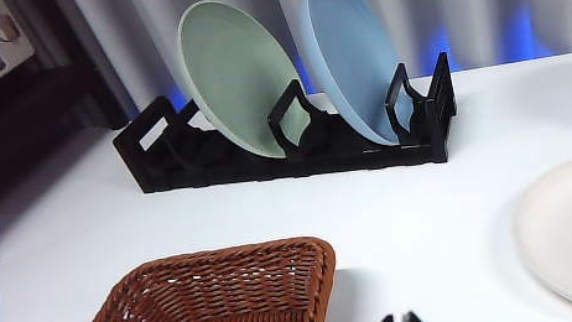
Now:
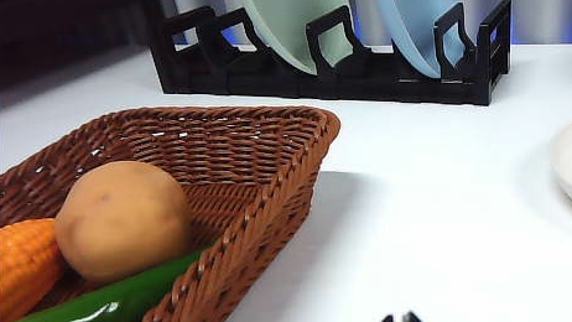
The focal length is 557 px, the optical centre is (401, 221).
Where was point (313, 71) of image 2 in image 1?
[282, 155]
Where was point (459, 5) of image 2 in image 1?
[401, 66]
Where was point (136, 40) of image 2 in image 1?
[91, 122]
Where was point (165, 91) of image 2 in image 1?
[144, 190]
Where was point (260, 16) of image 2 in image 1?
[225, 124]
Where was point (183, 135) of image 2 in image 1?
[197, 278]
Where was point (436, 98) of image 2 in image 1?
[398, 161]
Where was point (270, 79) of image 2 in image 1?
[243, 165]
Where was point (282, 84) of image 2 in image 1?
[256, 168]
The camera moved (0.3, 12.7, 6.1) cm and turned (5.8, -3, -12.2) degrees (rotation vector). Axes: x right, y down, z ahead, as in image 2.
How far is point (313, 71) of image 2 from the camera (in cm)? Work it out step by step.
Same point in image 1: (282, 155)
Lens distortion: small
With the camera's turn undone = (282, 155) rotated by (-5.8, 3, 12.2) degrees = (323, 192)
Parallax in y = 192 - 71 = 121 px
Pixels from centre = 192 - 221 = -29 px
Depth = (focal length * move down - pixels from centre * move ahead) / parallax = (557 * 12.7 - (-29) * 6.1) / 121 = (7073.9 - (-176.9)) / 121 = 7250.8 / 121 = 59.9 cm
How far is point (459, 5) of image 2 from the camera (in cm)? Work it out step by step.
Same point in image 1: (401, 66)
Lens distortion: small
With the camera's turn undone = (401, 66) rotated by (-5.8, 3, 12.2) degrees = (456, 131)
Parallax in y = 131 - 5 = 126 px
Pixels from centre = 131 - 221 = -90 px
Depth = (focal length * move down - pixels from centre * move ahead) / parallax = (557 * 12.7 - (-90) * 6.1) / 126 = (7073.9 - (-549)) / 126 = 7622.9 / 126 = 60.5 cm
